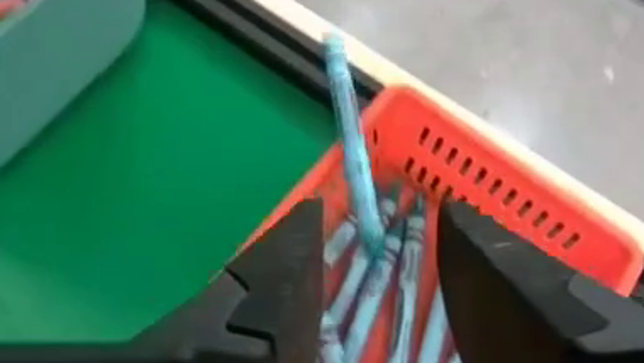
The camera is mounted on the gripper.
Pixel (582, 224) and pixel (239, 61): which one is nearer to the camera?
Pixel (582, 224)
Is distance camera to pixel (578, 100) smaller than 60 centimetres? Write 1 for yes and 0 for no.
0
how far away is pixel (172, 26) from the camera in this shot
Roughly 29.3 centimetres
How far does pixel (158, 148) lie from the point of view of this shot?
Roughly 26.9 centimetres
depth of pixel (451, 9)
Roughly 129.2 centimetres
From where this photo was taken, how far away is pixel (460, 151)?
Roughly 22.0 centimetres
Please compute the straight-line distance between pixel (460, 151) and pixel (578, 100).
Roughly 112.2 centimetres
